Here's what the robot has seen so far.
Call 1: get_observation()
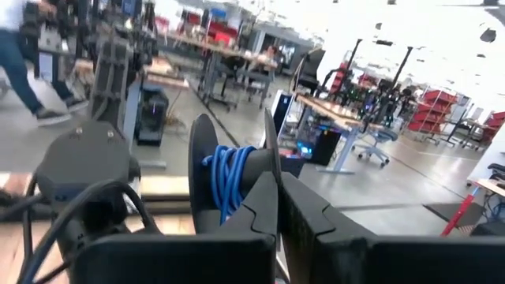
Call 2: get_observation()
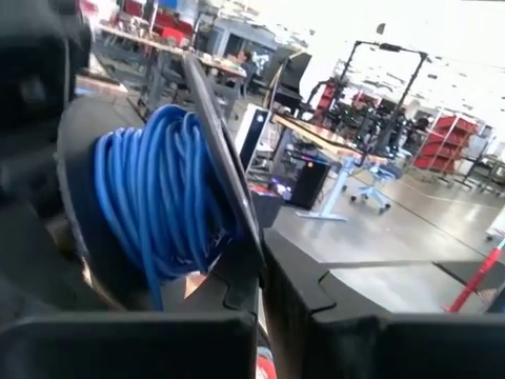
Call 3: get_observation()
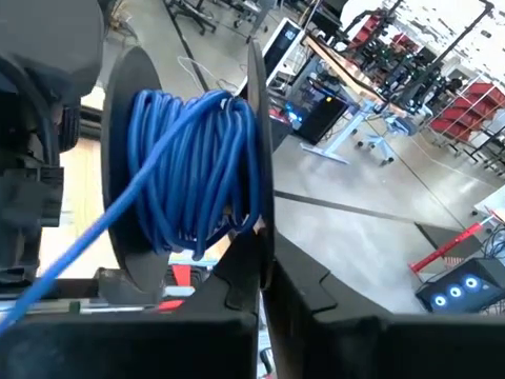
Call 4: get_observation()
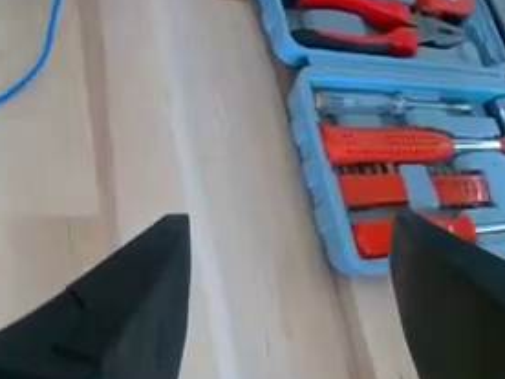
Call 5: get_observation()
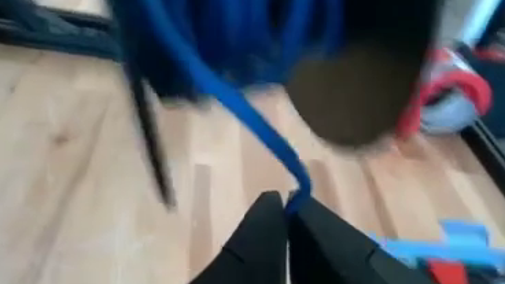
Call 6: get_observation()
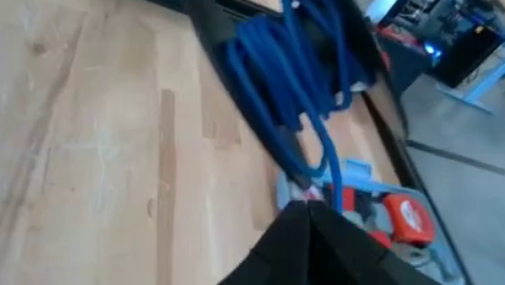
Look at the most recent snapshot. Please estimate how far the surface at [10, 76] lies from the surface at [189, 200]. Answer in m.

0.19

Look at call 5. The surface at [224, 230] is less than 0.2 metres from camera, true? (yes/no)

No

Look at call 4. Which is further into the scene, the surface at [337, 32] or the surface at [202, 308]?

surface at [337, 32]

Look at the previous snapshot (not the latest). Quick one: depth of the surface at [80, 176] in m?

0.36

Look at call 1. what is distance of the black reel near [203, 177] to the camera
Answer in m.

0.13

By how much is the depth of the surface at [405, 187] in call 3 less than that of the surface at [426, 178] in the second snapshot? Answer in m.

1.36

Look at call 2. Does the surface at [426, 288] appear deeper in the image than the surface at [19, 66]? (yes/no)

Yes

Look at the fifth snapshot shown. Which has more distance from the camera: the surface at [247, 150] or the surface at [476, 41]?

surface at [476, 41]

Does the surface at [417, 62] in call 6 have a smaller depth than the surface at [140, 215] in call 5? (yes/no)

No

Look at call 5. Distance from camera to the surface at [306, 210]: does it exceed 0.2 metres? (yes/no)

No

